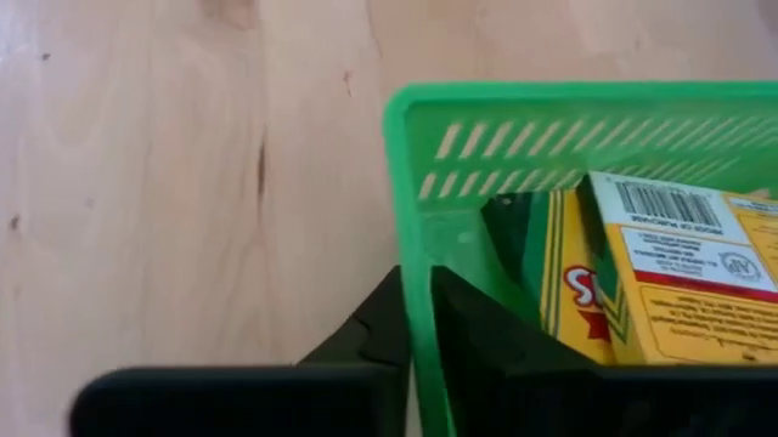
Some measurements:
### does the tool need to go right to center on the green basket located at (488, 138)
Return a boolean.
true

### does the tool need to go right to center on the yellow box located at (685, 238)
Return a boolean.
true

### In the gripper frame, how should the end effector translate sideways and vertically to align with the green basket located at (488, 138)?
right by 1.6 centimeters, then up by 3.8 centimeters

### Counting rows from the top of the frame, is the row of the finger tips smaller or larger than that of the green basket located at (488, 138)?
larger

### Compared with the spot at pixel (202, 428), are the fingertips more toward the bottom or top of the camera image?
top

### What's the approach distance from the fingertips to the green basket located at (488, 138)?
1.1 centimeters

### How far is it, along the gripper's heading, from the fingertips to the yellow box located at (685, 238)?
1.0 centimeters

